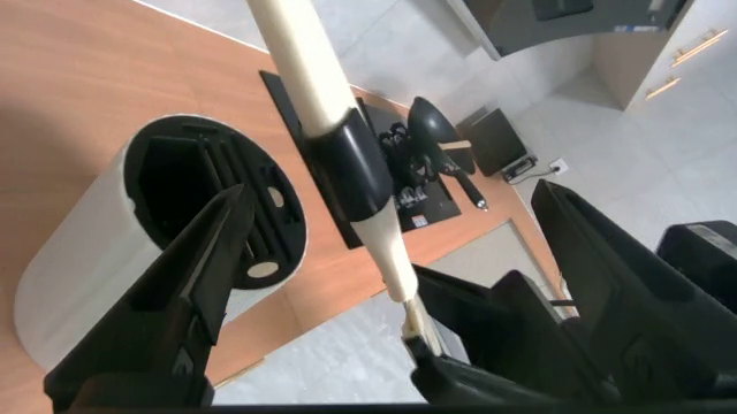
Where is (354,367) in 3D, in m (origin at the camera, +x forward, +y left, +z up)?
(1.579, 0.053, -0.660)

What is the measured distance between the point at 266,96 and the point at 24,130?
463mm

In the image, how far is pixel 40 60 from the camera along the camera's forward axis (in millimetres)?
422

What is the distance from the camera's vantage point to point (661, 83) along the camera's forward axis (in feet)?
5.011

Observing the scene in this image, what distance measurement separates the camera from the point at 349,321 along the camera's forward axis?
166.3cm

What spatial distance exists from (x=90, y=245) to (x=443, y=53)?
1.138 metres

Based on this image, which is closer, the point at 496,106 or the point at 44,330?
the point at 44,330

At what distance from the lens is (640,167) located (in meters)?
1.690

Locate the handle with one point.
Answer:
(294, 47)

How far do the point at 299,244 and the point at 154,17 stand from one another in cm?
56.3

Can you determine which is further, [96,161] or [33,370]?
[96,161]

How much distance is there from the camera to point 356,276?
69.2 centimetres

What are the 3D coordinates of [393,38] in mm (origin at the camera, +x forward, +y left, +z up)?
(981, -70, 454)

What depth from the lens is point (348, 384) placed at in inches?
59.55

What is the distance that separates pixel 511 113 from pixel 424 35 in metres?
1.045

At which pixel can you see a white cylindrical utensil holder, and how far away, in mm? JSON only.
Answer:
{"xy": [69, 288], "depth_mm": 252}

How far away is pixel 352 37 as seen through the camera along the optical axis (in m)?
0.883

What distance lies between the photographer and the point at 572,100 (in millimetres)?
1808

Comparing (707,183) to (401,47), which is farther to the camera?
(707,183)
